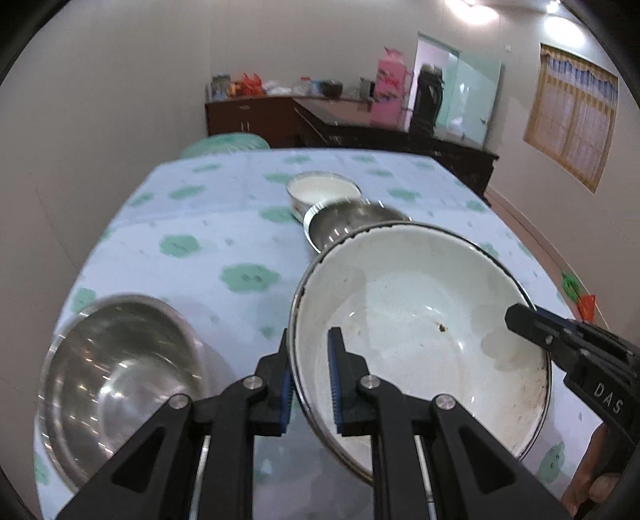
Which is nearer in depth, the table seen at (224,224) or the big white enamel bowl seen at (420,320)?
big white enamel bowl
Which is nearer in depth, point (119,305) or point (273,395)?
point (273,395)
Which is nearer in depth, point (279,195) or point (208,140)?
point (279,195)
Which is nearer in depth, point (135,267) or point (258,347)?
point (258,347)
